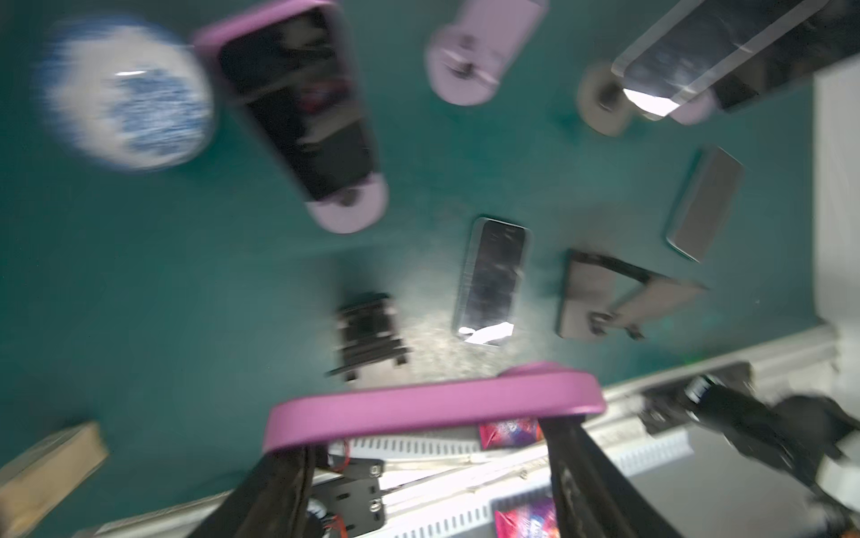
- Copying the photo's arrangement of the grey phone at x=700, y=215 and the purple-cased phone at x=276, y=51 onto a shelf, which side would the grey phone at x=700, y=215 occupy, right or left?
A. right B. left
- A
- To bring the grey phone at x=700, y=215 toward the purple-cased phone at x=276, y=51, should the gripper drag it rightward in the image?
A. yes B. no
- B
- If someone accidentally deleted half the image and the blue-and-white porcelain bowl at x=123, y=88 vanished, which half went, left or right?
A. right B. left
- B
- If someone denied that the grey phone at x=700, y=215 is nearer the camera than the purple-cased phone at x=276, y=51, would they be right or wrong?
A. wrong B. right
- B
